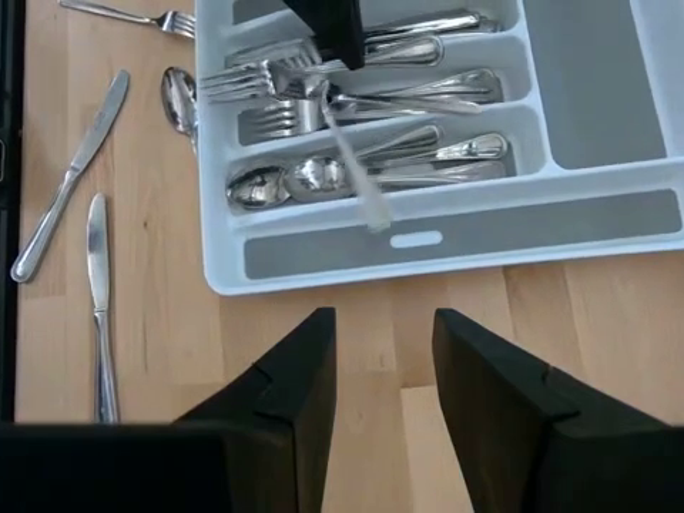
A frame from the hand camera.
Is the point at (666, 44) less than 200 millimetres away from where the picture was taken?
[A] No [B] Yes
[A] No
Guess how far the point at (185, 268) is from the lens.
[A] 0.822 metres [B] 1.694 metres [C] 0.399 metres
[C] 0.399 metres
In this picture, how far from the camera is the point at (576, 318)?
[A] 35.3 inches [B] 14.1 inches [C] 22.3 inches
[B] 14.1 inches
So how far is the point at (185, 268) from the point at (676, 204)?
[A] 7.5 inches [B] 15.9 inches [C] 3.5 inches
[B] 15.9 inches
